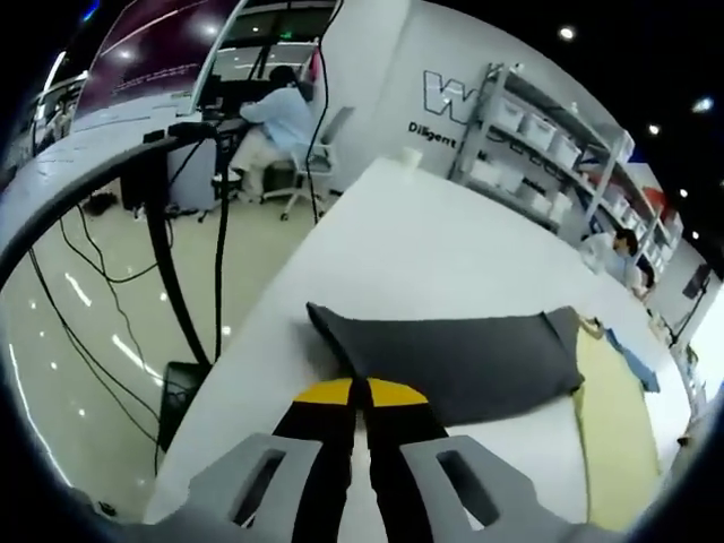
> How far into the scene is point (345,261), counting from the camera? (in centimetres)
about 27.3 centimetres
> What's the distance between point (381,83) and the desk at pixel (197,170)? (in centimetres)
about 175.2 centimetres
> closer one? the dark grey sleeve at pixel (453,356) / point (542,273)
the dark grey sleeve at pixel (453,356)
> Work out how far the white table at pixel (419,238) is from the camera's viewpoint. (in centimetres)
about 37.7 centimetres
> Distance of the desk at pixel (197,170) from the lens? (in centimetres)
about 133.8 centimetres
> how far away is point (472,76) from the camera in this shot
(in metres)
about 1.690 metres
